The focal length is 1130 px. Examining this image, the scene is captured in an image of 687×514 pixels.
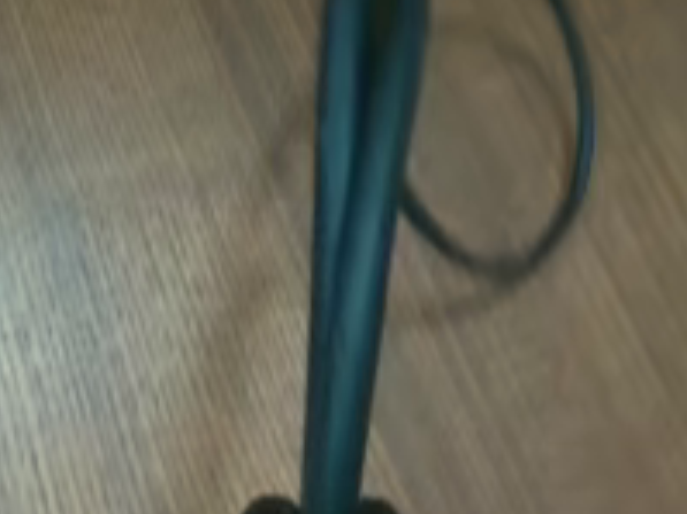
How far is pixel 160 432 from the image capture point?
0.250 metres

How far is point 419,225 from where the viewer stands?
27.8cm

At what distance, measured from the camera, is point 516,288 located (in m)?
0.282

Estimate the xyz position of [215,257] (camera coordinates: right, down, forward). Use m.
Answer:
(-0.030, 0.000, 0.262)

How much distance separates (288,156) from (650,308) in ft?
0.335

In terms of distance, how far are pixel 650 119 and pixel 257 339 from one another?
0.415 ft

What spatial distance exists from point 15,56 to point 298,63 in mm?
69

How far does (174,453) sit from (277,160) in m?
0.073

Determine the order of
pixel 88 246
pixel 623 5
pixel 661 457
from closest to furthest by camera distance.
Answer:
pixel 88 246 < pixel 661 457 < pixel 623 5

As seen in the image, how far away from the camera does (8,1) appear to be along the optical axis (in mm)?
261

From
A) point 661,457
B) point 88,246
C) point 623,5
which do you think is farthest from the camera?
point 623,5

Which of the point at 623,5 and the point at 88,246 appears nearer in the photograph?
the point at 88,246

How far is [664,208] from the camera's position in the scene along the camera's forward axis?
300 millimetres

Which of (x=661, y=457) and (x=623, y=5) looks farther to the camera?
(x=623, y=5)

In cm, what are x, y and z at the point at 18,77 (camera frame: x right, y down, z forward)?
(-7.6, -4.2, 25.8)

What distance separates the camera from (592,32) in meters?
0.306

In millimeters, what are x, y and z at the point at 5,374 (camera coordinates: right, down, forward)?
(-73, 25, 243)

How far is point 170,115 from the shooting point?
0.266 meters

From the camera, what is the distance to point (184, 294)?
0.845 ft

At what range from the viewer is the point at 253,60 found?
275 millimetres

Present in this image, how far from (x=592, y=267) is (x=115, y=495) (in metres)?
0.131

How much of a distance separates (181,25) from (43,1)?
33 millimetres
